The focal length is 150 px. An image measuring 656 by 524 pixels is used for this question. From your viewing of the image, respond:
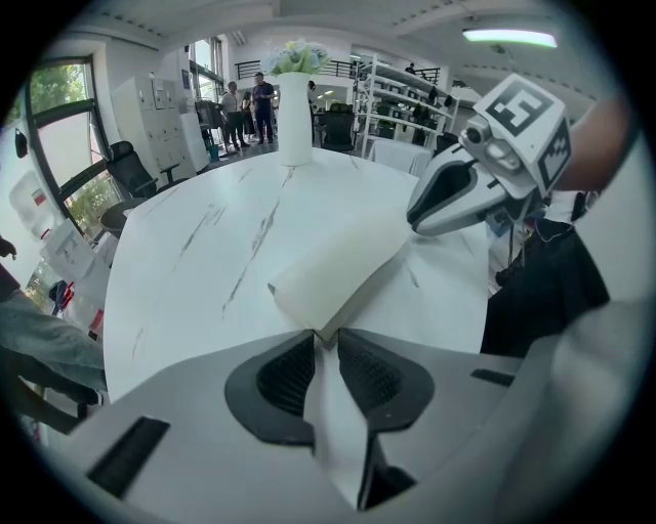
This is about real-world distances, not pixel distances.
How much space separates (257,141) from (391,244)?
511.9 centimetres

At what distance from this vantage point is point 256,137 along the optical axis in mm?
3566

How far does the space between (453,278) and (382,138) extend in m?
3.073

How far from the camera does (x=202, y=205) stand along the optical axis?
239 mm

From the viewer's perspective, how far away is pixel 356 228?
0.593 ft

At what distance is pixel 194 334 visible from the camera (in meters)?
0.100

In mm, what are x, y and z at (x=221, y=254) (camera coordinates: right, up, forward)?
(-120, 3, 161)

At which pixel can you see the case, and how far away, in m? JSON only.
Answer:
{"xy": [338, 265], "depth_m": 0.131}

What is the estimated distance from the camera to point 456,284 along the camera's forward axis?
0.478 ft

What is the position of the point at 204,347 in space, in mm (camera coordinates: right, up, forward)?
(-96, -72, 94)

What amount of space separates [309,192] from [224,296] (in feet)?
0.710

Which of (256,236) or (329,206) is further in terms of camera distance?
(329,206)

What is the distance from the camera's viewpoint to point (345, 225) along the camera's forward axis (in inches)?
7.71

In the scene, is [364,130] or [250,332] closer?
[250,332]

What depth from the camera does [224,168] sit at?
0.391m

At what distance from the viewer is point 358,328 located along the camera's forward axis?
117mm

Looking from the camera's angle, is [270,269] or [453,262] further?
[453,262]

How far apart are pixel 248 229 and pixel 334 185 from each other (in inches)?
7.48
